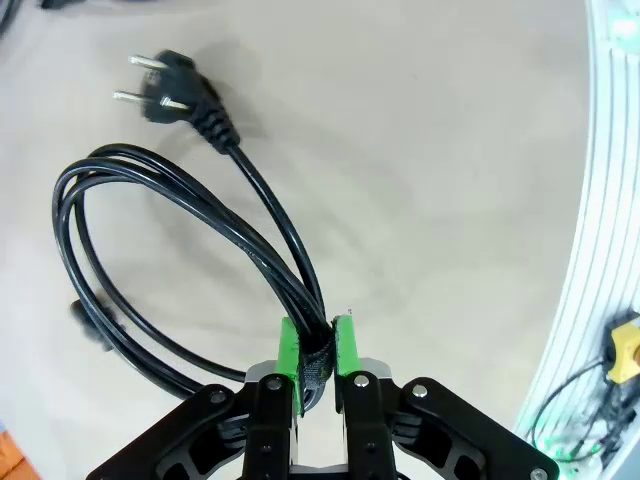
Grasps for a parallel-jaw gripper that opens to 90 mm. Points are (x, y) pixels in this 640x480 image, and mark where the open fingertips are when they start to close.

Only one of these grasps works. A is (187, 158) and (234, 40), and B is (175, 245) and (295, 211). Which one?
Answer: A

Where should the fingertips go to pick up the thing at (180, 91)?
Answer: [[142, 131], [262, 88]]

